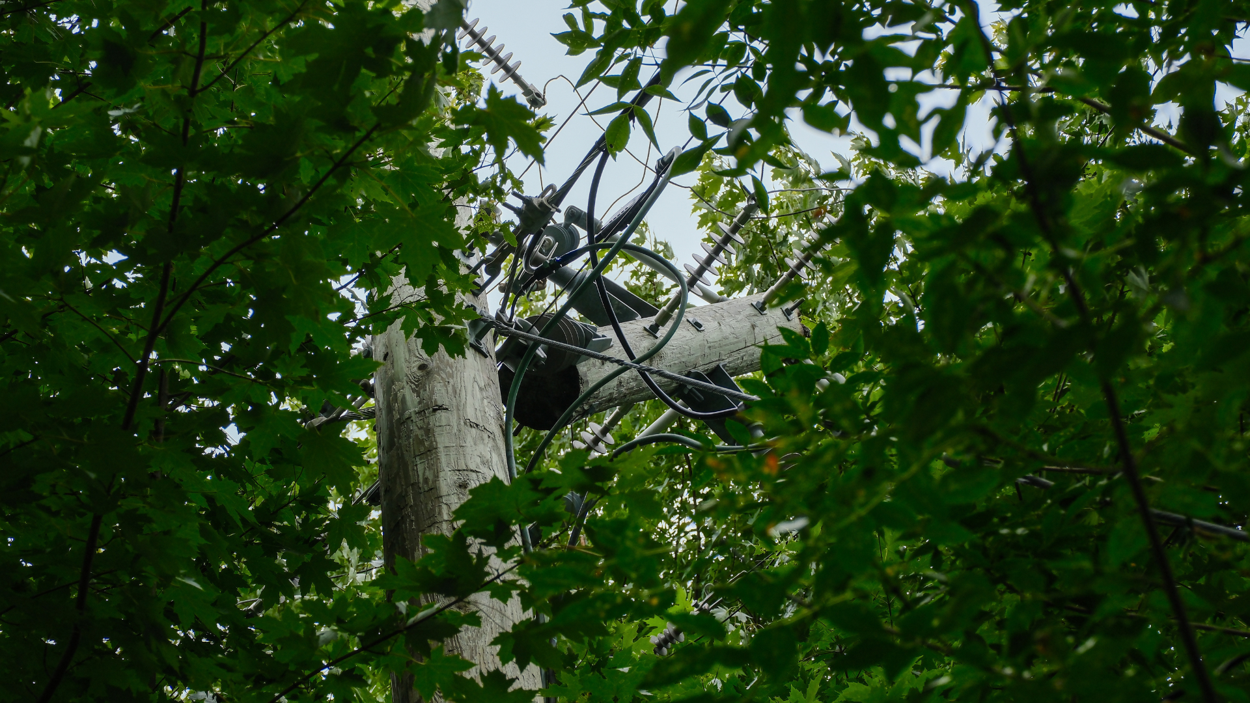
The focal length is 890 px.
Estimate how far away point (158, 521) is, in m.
1.240
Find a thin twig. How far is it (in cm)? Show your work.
Pixel: (1112, 412)
Edge pixels: (978, 32), (1213, 702)
Apparent size = √((1213 − 978)² + (702 − 32)²) = 710 px
True size ≈ 63.0 cm
Depth = focal length × true size / apparent size = 890 × 63.0 / 710 = 79.0 cm
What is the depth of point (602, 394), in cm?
252.9
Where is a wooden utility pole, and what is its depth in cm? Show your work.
Pixel: (437, 470)
Edge pixels: (407, 290), (471, 673)
Apparent size = √((471 − 407)² + (673 − 290)²) = 388 px
True size ≈ 86.4 cm
Depth = focal length × true size / apparent size = 890 × 86.4 / 388 = 198.2 cm
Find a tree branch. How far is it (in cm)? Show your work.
Pixel: (266, 229)
Edge pixels: (159, 327), (379, 127)
Apparent size = √((379 − 159)² + (327 − 127)²) = 297 px
True size ≈ 37.2 cm
Depth = focal length × true size / apparent size = 890 × 37.2 / 297 = 111.5 cm
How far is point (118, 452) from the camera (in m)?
1.119
